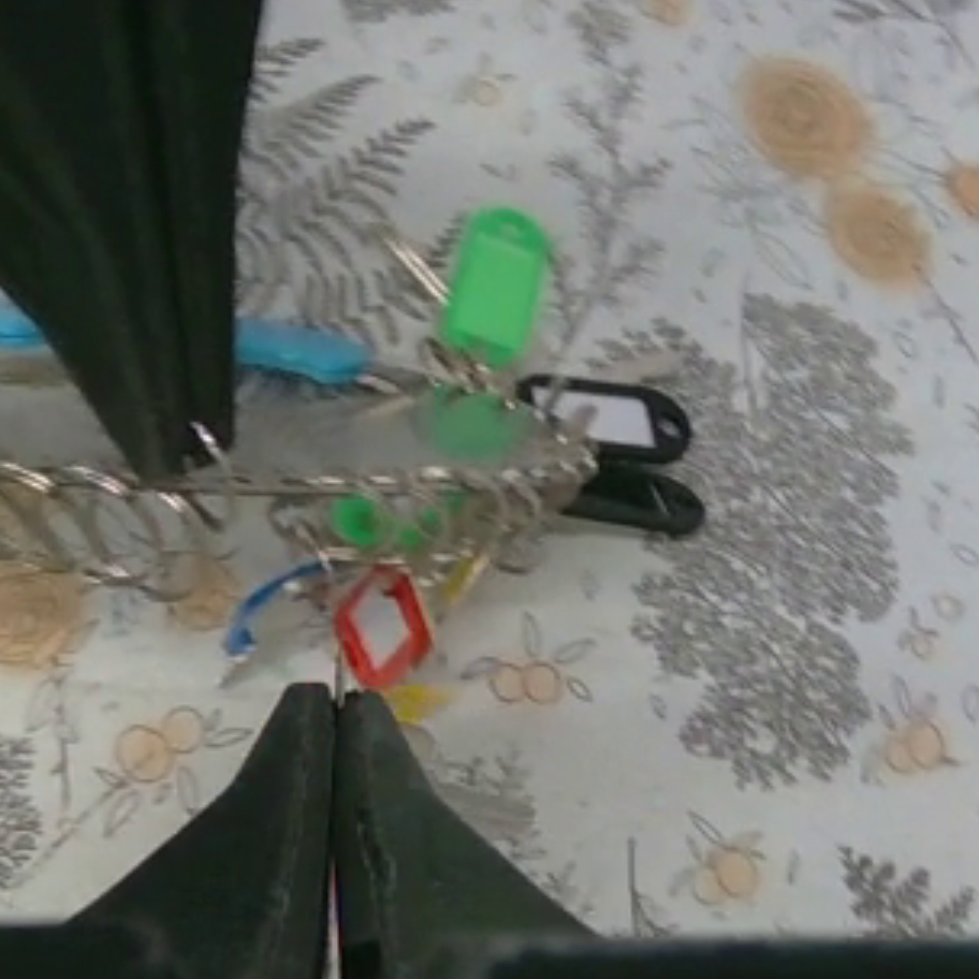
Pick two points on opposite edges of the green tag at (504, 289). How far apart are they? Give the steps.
True size ≈ 2.3 cm
Opposite edges: (450, 277), (541, 298)
Size in pixels = √((541 − 450)² + (298 − 277)²) = 93 px
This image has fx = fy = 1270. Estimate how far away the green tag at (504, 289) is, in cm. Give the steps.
Distance = focal length × true size / size in pixels = 1270 × 2.3 / 93 = 31.4 cm
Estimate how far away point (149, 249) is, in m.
0.153
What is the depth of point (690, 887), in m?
0.280
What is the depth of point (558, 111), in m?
0.342
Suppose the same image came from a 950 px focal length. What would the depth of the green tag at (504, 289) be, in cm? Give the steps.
Distance = focal length × true size / size in pixels = 950 × 2.3 / 93 = 23.5 cm
